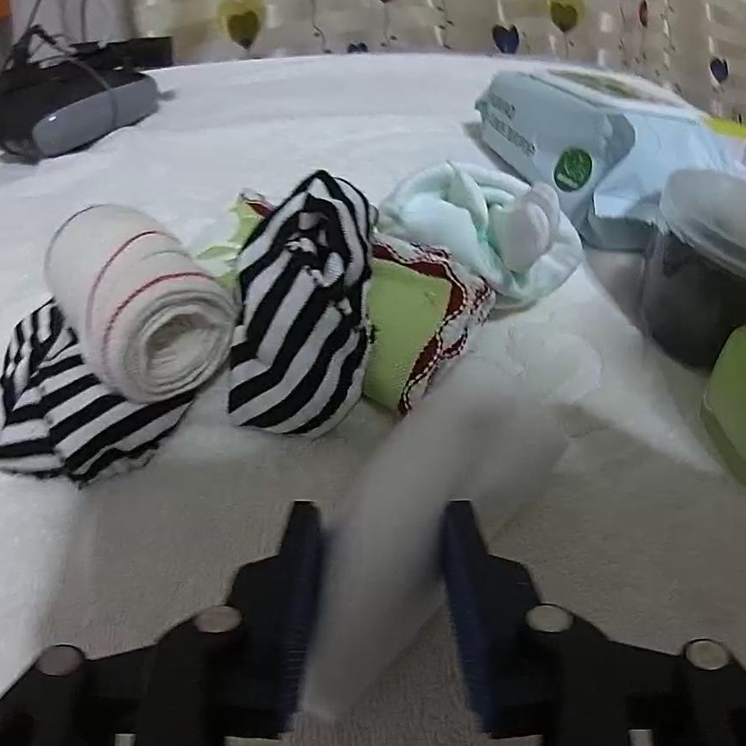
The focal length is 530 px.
To slide the wipes pack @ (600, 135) away from the centre of the photo, which side of it should you push on, left or right?
=> left
If the frame stays fixed, which way must the picture move to put the wipes pack in the centre, right or left?
=> left
